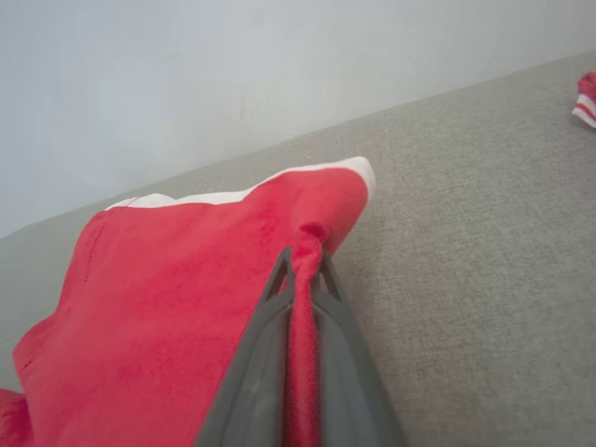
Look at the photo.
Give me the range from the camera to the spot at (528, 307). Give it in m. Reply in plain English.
The camera is separated from the spot at (528, 307) by 0.111 meters.
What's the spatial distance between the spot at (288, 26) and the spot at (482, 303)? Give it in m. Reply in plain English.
In the real scene, the spot at (288, 26) and the spot at (482, 303) are separated by 0.369 meters, point to point.
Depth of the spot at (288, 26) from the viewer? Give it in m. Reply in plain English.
The spot at (288, 26) is at a depth of 0.359 meters.
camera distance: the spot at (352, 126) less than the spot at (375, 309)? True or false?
false
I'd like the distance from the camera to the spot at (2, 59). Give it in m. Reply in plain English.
The scene depth at the spot at (2, 59) is 0.412 meters.
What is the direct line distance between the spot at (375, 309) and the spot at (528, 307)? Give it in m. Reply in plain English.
The real-world distance between the spot at (375, 309) and the spot at (528, 307) is approximately 0.058 meters.
